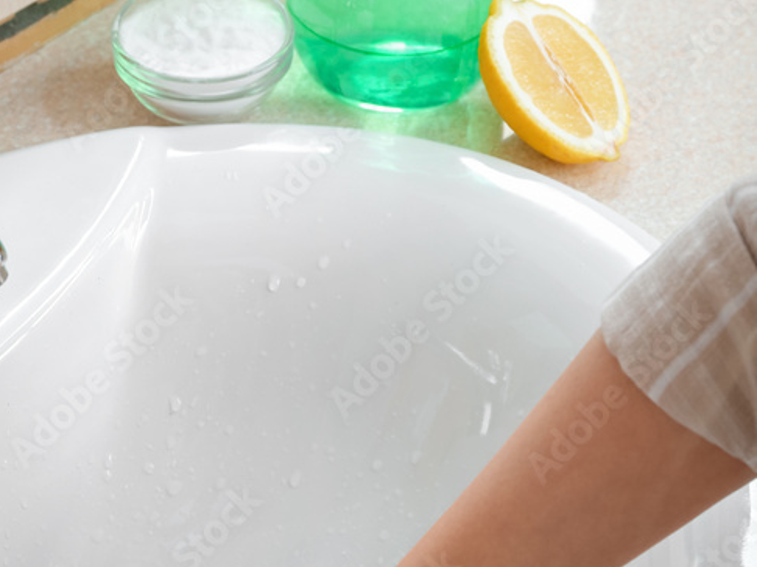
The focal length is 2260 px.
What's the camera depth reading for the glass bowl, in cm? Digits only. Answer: 115.2
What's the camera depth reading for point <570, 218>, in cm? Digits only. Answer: 106.0
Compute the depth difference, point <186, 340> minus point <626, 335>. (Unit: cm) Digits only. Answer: 23.9
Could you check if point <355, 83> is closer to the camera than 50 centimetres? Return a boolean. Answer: False
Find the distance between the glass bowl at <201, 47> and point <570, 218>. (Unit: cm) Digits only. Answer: 21.8
